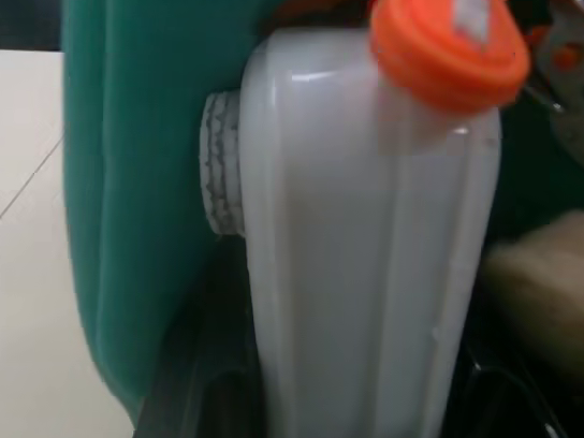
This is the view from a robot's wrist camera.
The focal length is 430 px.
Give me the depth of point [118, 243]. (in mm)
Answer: 65 millimetres.
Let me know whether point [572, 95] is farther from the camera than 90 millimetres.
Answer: No.
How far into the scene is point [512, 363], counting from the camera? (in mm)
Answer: 57 millimetres.
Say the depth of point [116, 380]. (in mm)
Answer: 74 millimetres.
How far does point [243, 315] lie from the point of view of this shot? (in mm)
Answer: 62 millimetres.
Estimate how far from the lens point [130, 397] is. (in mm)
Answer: 74 millimetres.
